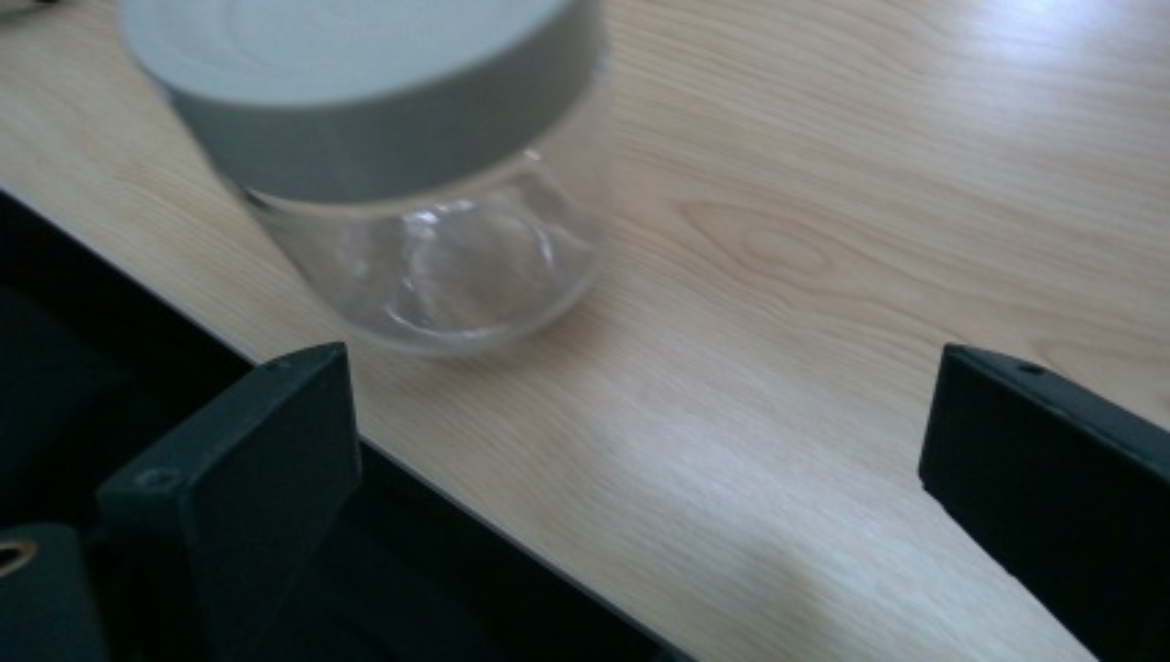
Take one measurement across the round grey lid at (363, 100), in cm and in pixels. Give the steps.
Real span: about 6.0 cm
Edges: (169, 100), (572, 100)
Span in the image = 572 - 169 = 403 px
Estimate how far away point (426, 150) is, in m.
0.087
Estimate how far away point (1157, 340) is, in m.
0.149
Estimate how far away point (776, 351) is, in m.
0.153
